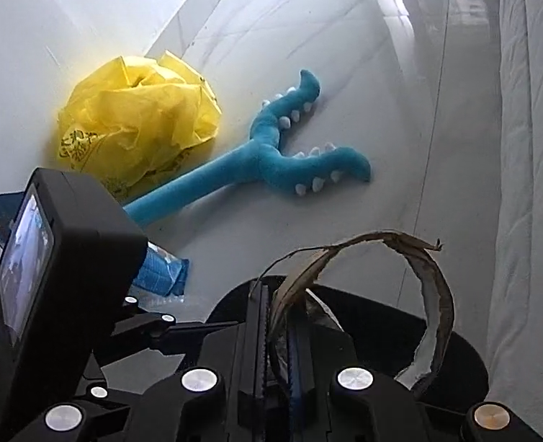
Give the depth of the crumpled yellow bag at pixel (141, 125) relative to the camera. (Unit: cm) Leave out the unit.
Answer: 81.2
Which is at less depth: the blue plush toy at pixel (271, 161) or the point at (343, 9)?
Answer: blue plush toy at pixel (271, 161)
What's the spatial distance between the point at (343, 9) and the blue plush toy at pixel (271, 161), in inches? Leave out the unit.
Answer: 19.3
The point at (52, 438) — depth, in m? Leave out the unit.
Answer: 0.063
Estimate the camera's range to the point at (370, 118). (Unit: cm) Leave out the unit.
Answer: 75.7
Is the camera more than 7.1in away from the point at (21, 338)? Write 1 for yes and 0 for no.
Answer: 0
